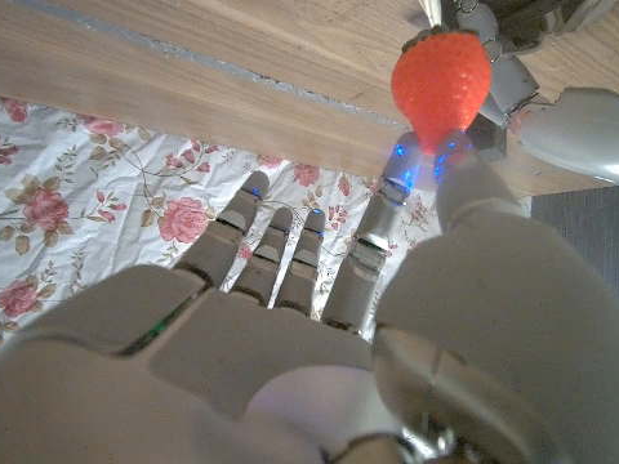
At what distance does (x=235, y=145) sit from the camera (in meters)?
0.548

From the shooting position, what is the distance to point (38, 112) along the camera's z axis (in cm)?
45.3

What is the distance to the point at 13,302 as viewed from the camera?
436 mm

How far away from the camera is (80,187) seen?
472mm

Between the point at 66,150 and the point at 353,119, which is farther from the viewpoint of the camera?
the point at 66,150

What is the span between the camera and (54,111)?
0.459 m

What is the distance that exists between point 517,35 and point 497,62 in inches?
1.56

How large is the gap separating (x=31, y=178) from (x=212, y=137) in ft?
0.874

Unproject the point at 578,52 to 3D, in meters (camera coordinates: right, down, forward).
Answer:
(0.237, -0.146, 0.251)

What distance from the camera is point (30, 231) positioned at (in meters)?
0.447

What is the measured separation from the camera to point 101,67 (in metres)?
0.335

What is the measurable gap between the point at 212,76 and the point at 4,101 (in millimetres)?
343

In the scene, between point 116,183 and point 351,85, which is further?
point 116,183

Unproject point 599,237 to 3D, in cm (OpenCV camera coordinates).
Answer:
(132.3, 2.5, 127.0)

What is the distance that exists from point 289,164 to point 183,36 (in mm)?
357

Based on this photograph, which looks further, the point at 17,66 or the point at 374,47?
the point at 17,66

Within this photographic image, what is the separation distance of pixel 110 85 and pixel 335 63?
0.936 feet

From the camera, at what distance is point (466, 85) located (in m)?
0.113

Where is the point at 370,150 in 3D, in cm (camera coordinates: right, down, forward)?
(11.2, -13.7, 52.5)

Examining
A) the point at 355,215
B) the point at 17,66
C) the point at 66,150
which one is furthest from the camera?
the point at 355,215

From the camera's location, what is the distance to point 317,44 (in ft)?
0.880

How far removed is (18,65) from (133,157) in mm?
173

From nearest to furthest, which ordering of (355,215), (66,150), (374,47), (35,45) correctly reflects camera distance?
(374,47) < (35,45) < (66,150) < (355,215)
